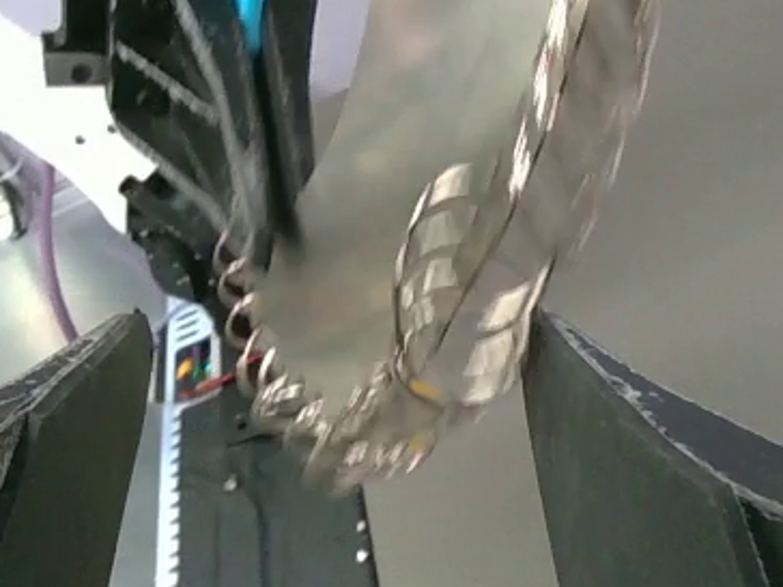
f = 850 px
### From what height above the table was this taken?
398 millimeters.

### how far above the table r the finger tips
293 millimeters.

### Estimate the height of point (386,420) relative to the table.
263 millimeters.

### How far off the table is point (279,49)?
307 millimeters.

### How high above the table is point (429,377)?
279 millimeters.

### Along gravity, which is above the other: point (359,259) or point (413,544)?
Point (359,259).

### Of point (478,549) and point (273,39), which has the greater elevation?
Point (273,39).

